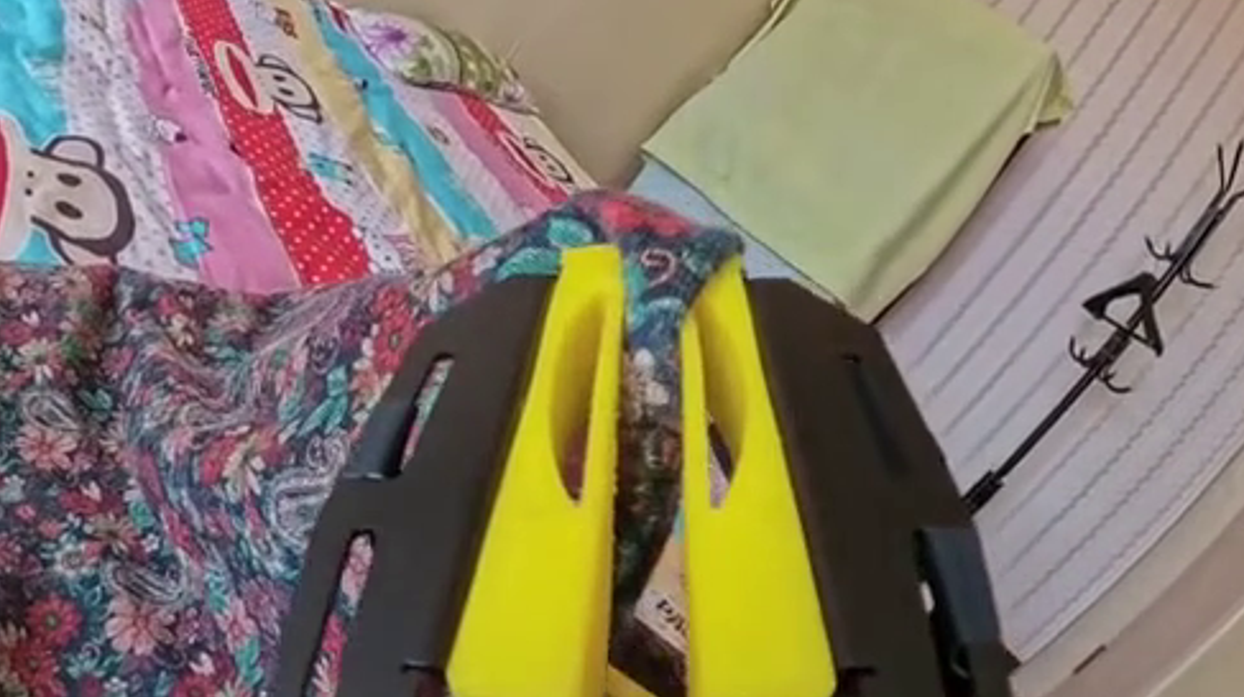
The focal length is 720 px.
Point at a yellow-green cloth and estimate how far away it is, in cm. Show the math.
Location: (874, 103)
Endpoints: (762, 25), (971, 213)
Span in the image = √((971 - 762)² + (213 - 25)²) = 281 px
Physical span ≈ 82.5 cm
Distance from the camera = focal length × physical span / span in the image = 720 × 82.5 / 281 = 211.4 cm
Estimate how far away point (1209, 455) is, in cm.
166.4
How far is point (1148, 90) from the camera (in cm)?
181.2
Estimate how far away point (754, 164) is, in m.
2.065
